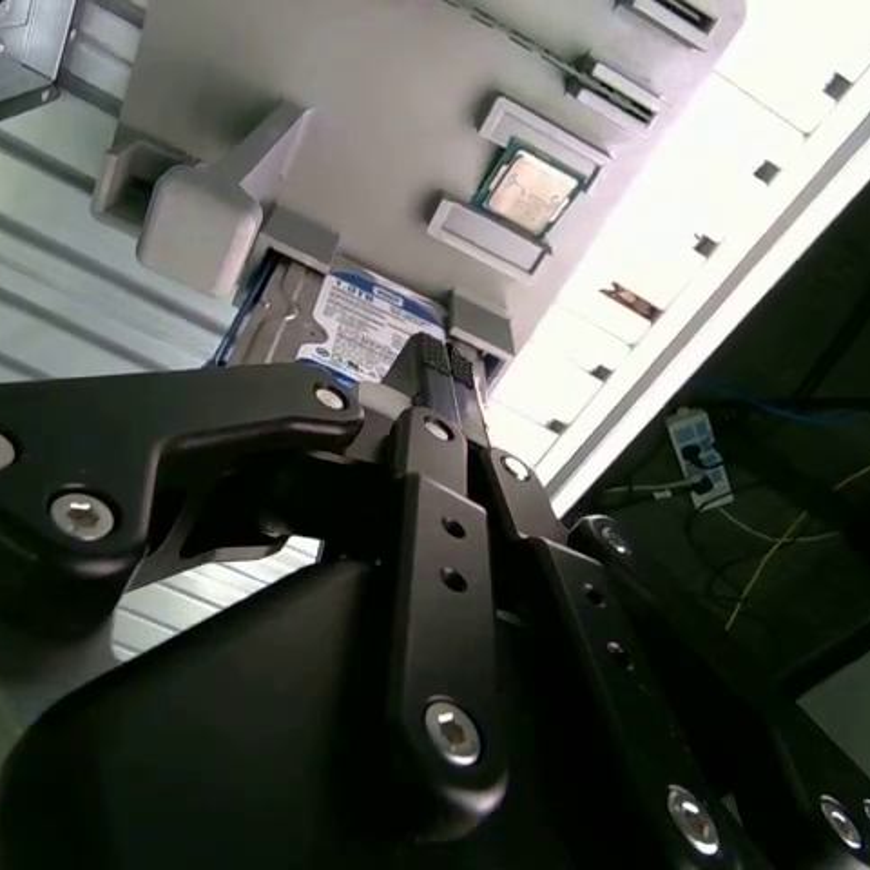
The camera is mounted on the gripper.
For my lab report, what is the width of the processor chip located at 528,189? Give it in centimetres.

3.6 centimeters.

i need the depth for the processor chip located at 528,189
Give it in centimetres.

31.3 centimeters.

